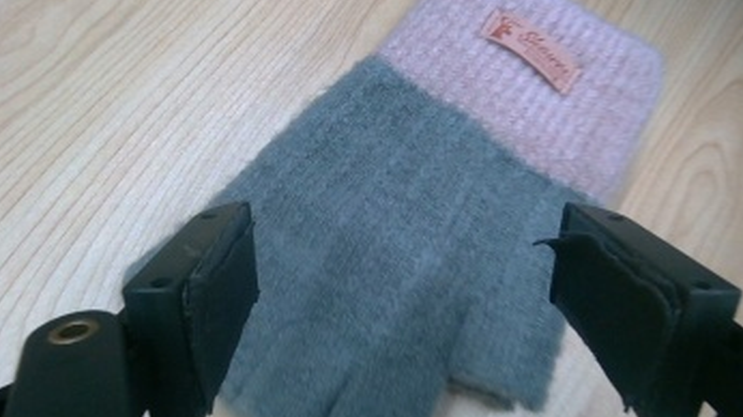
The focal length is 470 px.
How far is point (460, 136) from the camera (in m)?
0.14
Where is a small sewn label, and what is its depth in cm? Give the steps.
Location: (507, 31)
Opposite edges: (491, 18), (574, 78)
Size in pixels = sqrt((574 - 491)^2 + (78 - 18)^2) = 102 px
Actual size ≈ 3.1 cm
Depth = focal length * actual size / size in pixels = 470 * 3.1 / 102 = 14.3 cm
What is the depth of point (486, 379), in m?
0.12
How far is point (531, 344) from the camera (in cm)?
12.9
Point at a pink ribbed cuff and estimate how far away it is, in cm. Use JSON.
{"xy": [572, 132], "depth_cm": 13.6}
